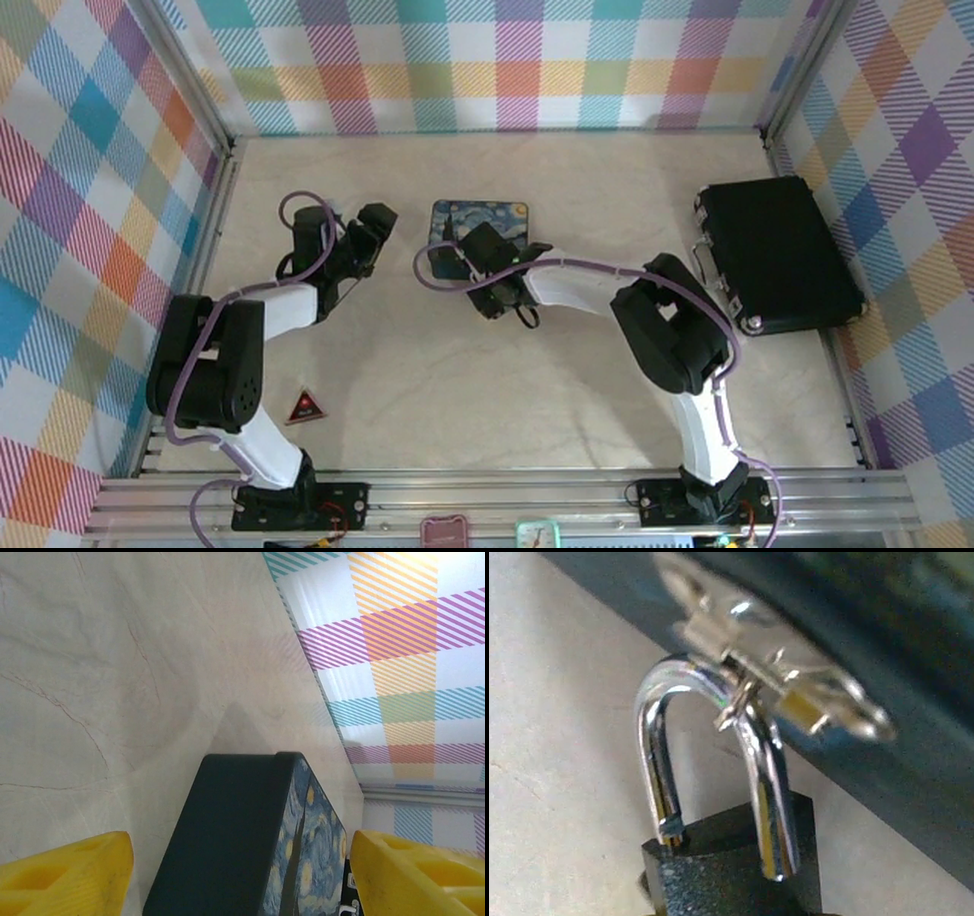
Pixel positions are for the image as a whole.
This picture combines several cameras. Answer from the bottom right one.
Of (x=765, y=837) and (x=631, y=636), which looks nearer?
(x=765, y=837)

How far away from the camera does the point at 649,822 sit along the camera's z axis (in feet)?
0.323

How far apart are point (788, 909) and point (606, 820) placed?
0.136ft

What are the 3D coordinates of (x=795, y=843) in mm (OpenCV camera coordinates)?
(10, 17, 72)

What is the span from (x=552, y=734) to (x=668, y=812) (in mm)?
34

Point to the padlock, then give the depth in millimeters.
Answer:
(720,901), 77 millimeters

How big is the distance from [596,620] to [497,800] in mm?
42

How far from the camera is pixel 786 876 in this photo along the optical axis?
0.073 meters

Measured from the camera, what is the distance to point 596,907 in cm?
9.7

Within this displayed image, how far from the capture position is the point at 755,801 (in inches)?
2.70

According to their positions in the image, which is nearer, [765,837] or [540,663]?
[765,837]

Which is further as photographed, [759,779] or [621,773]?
[621,773]

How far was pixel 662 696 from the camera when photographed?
0.234 feet

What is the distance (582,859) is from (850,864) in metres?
0.057

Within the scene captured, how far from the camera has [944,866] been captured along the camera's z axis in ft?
0.323

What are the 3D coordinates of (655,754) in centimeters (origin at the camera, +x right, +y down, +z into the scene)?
(-1.3, 0.3, 7.8)

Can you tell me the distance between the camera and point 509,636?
0.322 feet

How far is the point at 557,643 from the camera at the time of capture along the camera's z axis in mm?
99
